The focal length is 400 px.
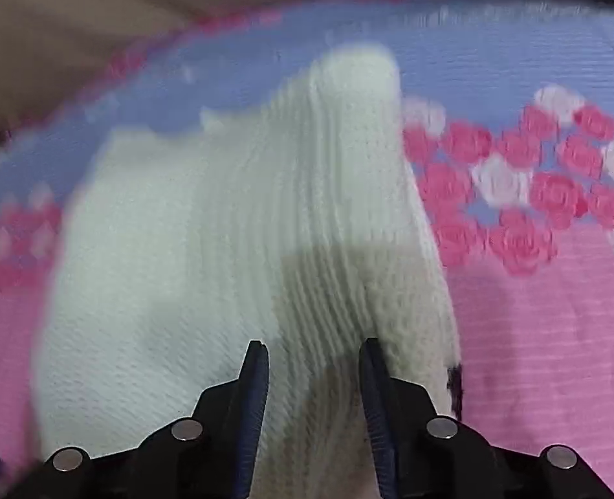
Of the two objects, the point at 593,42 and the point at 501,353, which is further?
the point at 593,42

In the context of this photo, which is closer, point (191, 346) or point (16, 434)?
point (191, 346)

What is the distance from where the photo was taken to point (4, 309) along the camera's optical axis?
0.270m

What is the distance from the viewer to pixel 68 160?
13.43 inches

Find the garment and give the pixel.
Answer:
(216, 273)

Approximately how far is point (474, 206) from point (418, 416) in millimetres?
139

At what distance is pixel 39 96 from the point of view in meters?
0.509

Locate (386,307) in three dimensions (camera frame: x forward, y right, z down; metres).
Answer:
(0.119, 0.024, 0.018)

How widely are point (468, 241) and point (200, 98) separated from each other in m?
0.249

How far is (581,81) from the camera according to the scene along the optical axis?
205mm

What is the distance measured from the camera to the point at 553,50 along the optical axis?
22.5cm

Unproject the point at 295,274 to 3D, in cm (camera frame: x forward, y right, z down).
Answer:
(13.8, -0.4, 0.8)

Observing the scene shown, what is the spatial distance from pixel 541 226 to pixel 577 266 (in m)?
0.027

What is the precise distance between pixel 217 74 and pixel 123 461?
1.091 feet

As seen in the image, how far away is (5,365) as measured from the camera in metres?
0.240

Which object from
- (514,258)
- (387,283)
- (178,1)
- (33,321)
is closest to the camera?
(387,283)

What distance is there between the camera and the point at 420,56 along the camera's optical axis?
10.22 inches

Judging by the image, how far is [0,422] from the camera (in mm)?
215
